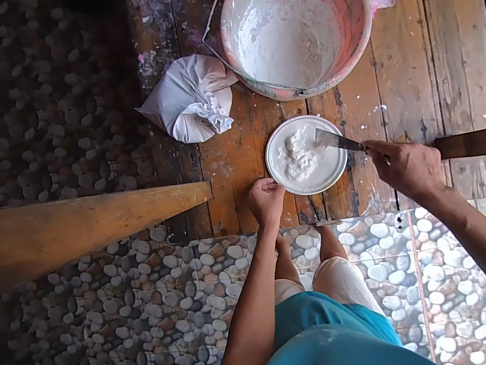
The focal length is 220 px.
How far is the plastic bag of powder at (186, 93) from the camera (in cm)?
48.2
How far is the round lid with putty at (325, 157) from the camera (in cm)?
51.5
